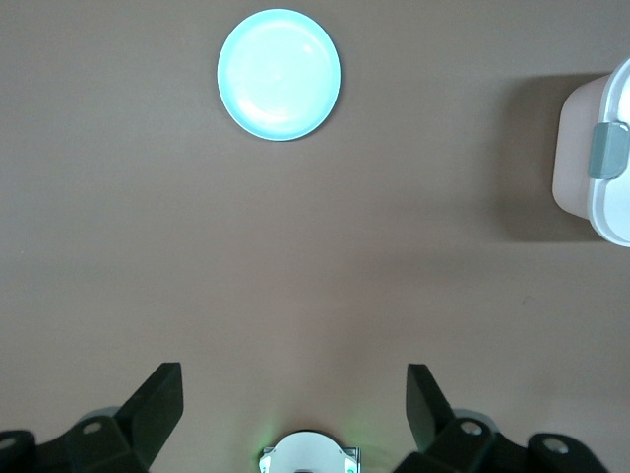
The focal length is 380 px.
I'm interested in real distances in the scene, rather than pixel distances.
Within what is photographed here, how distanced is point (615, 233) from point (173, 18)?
0.68 metres

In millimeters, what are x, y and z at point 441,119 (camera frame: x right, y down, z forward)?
(191, -188, 590)

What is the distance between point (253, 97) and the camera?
58.5cm

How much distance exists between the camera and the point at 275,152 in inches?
24.04

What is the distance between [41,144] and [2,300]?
0.30 metres

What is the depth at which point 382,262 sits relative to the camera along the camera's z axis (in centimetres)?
64.6

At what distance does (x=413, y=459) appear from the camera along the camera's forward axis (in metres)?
0.09

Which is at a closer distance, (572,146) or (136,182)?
(572,146)

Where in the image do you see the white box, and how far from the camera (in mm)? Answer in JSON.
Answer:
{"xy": [602, 148], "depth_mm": 445}

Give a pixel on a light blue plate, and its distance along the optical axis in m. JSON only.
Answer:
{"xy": [281, 74], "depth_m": 0.578}

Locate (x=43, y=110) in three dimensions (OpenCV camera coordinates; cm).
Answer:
(-44.1, -20.9, 60.8)

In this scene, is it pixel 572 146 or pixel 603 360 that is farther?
pixel 603 360

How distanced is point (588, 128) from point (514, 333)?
356mm

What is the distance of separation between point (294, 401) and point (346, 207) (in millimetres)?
377

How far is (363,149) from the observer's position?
0.60 m

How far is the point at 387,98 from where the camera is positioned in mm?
586

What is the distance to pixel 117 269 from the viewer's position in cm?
66.6

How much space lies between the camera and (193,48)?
57.9 centimetres

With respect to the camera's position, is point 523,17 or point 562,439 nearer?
point 562,439
